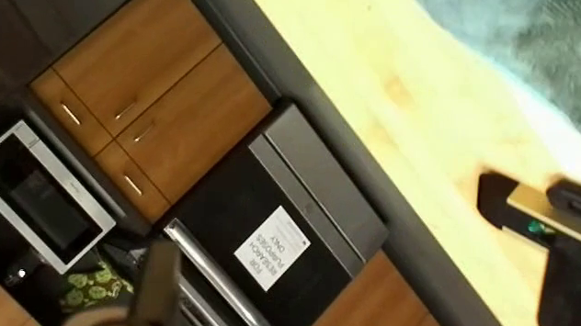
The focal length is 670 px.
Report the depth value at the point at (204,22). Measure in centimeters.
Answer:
Depth: 257.7 centimeters.
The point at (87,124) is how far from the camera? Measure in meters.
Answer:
2.369 meters.
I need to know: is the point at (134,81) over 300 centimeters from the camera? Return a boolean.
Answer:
false
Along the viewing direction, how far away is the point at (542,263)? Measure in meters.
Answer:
0.499 meters, roughly.
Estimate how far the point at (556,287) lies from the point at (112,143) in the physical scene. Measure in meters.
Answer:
Just about 2.373 meters.
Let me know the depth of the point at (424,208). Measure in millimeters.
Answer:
Around 578 millimeters.
